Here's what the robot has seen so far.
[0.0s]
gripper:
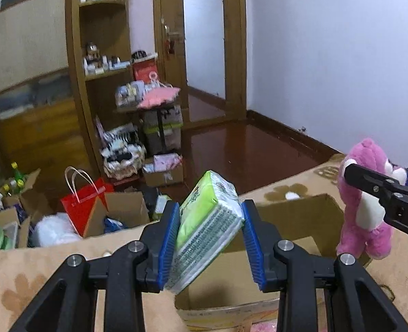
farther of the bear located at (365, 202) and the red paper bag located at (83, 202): red paper bag
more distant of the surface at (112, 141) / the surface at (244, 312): surface at (112, 141)
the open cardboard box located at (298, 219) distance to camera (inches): 12.5
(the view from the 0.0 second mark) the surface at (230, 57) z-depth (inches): 72.7
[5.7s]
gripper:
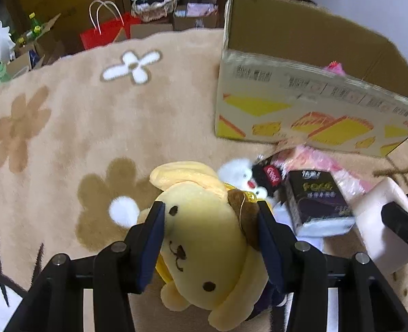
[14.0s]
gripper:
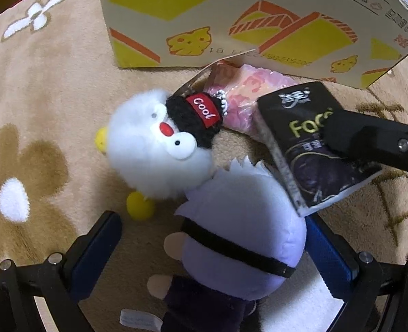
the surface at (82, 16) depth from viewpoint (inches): 5.5
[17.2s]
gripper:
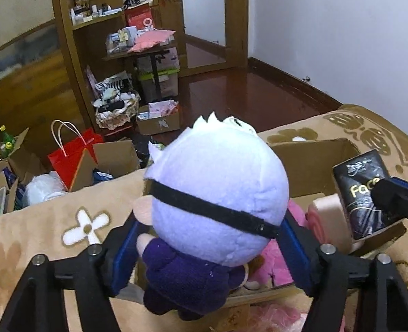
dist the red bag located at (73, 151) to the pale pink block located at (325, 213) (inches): 31.4
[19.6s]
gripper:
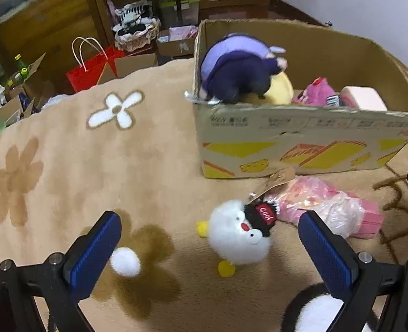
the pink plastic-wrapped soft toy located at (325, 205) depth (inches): 7.0
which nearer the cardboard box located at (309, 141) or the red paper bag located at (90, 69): cardboard box
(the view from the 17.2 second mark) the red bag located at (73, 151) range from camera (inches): 27.0
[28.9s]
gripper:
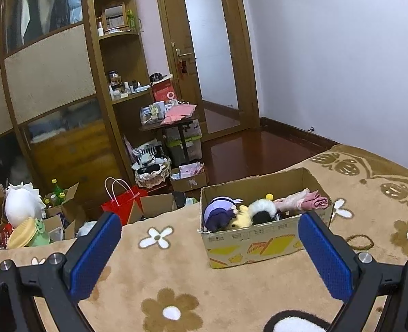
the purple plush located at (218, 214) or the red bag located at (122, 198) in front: purple plush
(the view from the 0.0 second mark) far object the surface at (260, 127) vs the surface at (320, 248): surface at (260, 127)
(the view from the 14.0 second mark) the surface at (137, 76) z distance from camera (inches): 5.3
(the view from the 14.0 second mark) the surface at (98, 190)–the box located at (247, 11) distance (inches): 5.2
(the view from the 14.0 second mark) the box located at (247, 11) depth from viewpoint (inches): 3.5
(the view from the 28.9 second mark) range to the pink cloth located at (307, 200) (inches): 12.7
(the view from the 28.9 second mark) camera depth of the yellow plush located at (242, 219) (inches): 15.4
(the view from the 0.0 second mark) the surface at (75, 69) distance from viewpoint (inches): 35.0
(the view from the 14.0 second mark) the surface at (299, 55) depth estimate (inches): 4.9
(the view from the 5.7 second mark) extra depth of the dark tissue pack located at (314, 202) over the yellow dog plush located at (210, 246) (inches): 1.6
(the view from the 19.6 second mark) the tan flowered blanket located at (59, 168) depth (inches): 9.6
